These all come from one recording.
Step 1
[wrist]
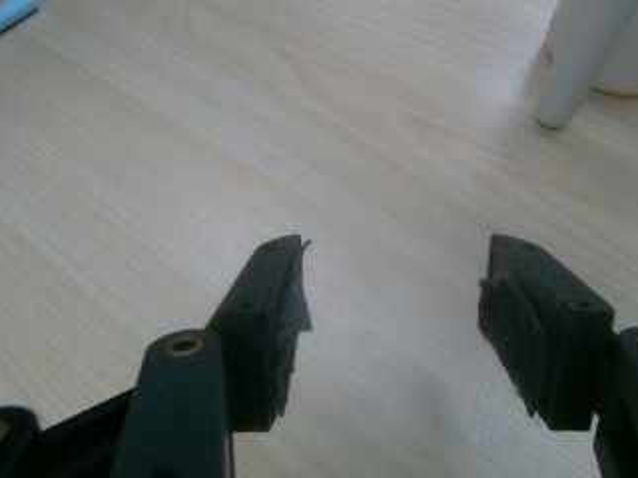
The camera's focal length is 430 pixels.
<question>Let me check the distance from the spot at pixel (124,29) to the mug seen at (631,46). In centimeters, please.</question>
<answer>About 26 centimeters</answer>
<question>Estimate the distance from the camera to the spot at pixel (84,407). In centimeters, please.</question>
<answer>About 15 centimeters</answer>
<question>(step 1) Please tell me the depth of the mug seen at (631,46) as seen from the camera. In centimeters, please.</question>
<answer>About 18 centimeters</answer>
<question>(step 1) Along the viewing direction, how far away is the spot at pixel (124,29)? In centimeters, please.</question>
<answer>About 26 centimeters</answer>
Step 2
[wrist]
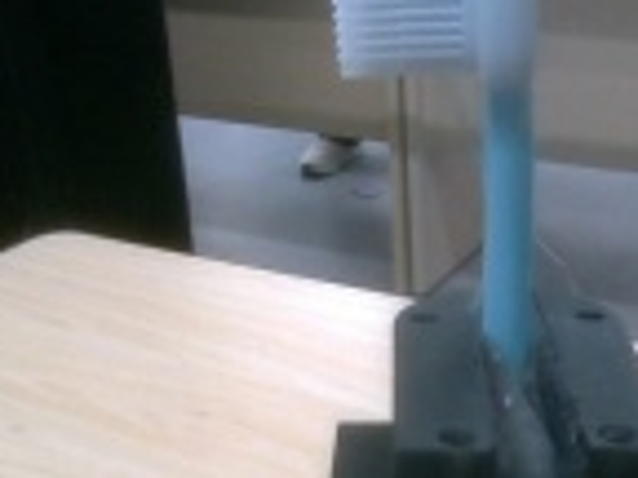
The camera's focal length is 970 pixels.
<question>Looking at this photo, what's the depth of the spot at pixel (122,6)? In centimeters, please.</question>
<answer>About 148 centimeters</answer>
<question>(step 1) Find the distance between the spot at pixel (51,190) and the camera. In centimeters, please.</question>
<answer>About 20 centimeters</answer>
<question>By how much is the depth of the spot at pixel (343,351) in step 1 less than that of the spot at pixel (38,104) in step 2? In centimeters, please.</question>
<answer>139 centimeters</answer>
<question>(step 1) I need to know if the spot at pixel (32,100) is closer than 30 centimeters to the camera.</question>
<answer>Yes</answer>
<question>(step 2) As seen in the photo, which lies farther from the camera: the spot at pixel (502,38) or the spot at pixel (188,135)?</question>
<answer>The spot at pixel (188,135)</answer>
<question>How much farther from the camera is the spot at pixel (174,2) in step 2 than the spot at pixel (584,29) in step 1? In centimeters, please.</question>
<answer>174 centimeters</answer>
